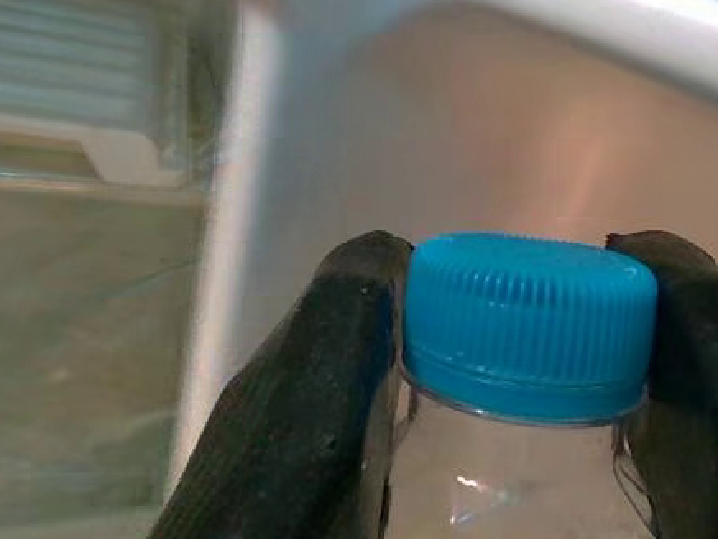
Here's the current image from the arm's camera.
[request] Give your best guess for how wide the bottle cap is. Measure in cm. Leave out the unit.
[reply] 2.9
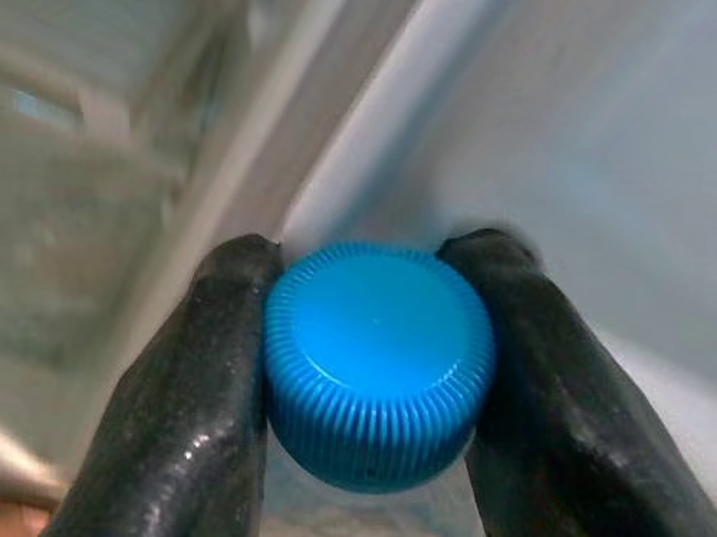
[request] Give your best guess for how wide the blue-capped bottle is. Measure in cm. Leave out the unit.
[reply] 2.7
